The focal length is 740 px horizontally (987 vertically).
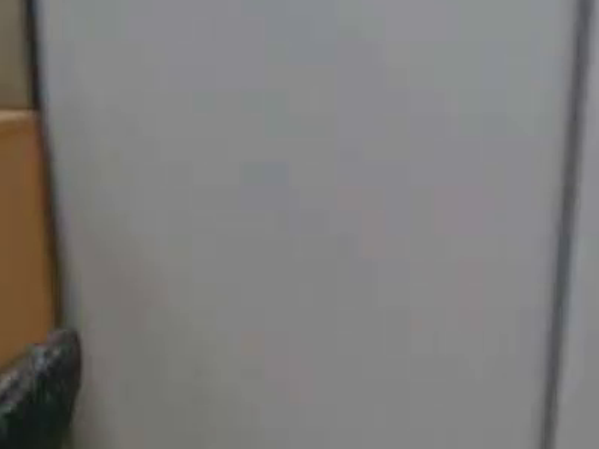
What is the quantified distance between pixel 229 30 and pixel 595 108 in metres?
0.346

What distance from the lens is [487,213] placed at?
0.685m

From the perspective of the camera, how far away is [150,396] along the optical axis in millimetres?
865

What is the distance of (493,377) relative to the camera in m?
0.710

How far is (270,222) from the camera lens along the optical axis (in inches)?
30.25

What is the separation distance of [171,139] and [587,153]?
41.2 cm

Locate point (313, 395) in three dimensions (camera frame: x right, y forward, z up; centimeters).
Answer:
(1.6, 78.8, -13.9)

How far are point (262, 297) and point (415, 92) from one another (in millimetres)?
230

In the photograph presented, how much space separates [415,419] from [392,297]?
10.2cm

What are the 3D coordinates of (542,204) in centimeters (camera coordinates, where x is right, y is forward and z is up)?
(22.0, 66.4, 1.3)

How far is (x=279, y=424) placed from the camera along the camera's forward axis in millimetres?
810

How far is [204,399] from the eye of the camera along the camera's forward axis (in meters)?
0.838

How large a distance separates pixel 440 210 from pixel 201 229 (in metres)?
0.256

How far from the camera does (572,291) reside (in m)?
0.667

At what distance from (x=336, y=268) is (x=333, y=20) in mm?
180

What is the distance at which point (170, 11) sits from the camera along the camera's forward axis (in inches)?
30.09

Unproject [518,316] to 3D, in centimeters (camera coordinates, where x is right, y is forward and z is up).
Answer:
(20.9, 69.1, -6.6)

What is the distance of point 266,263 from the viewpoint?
778 mm
